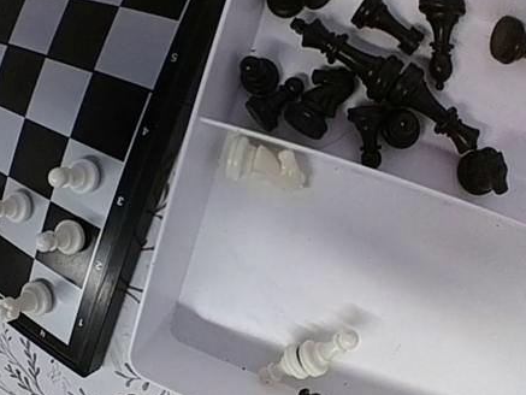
Compare the white pawn at (x=68, y=237) with the white two-compartment tray at (x=464, y=290): which one is closer to the camera?
the white two-compartment tray
What is the true 3D distance from the board at (x=48, y=41) to the white pawn at (x=68, y=237)? Round it.
4 inches
How far away from the viewer does the board at (x=48, y=41) sit? Round it.
7 inches
